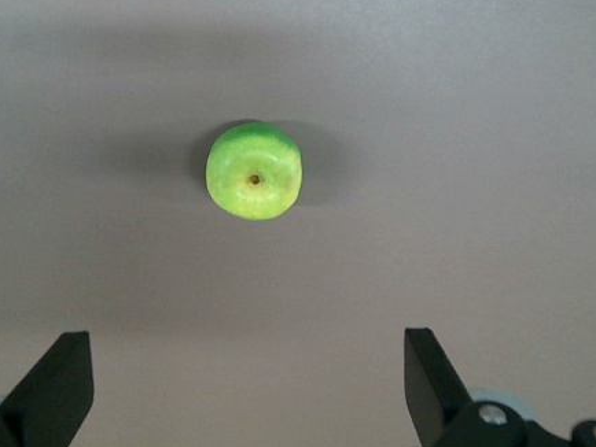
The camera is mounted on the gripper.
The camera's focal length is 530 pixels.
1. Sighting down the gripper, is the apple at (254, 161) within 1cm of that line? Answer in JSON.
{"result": false}
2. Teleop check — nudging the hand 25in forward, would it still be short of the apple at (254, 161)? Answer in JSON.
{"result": false}
